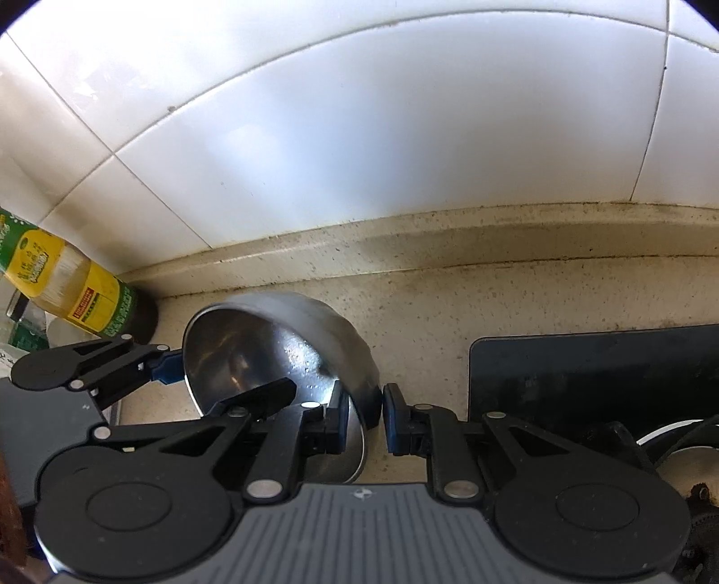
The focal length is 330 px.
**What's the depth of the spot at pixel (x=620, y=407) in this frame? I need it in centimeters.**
Somewhere near 15.1 cm.

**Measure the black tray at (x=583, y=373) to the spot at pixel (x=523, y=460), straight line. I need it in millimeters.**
Roughly 147 mm in a straight line.

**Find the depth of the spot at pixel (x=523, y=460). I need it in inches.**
Somewhere near 2.4 in.

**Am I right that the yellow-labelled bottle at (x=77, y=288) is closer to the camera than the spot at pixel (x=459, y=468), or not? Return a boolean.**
false

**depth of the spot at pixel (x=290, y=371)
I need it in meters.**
The spot at pixel (x=290, y=371) sits about 0.178 m away.

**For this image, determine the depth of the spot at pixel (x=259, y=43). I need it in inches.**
Looks like 4.5 in.

